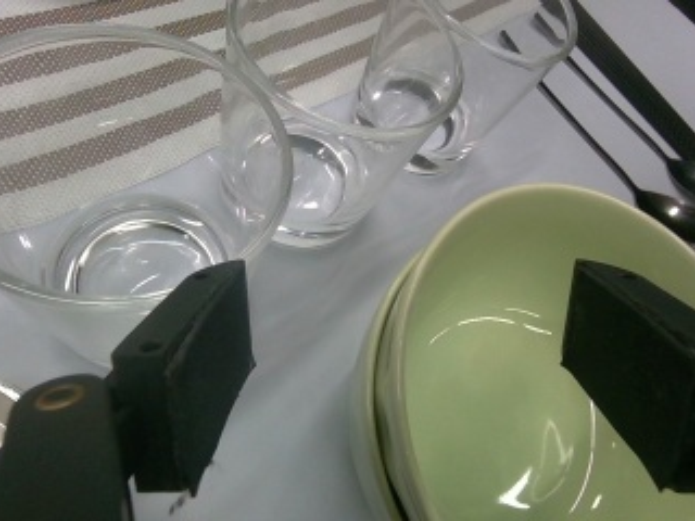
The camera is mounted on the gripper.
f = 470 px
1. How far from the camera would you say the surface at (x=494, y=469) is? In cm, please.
15.8
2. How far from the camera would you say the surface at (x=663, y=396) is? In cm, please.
7.4
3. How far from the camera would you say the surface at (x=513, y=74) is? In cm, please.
17.3
